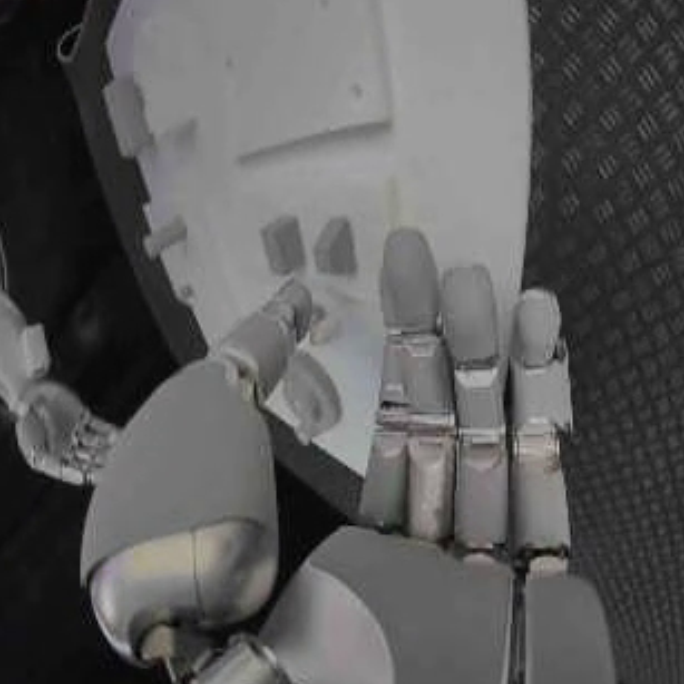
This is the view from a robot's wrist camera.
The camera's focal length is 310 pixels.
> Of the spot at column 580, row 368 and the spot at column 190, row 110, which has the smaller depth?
The spot at column 580, row 368
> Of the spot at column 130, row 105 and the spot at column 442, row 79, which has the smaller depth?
The spot at column 442, row 79
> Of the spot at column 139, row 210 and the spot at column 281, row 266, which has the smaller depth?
The spot at column 281, row 266
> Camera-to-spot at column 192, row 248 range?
~255 millimetres
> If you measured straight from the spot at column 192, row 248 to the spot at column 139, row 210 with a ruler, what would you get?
~219 millimetres
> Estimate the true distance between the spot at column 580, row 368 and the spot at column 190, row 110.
~260 millimetres
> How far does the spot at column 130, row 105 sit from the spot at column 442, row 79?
~277 millimetres
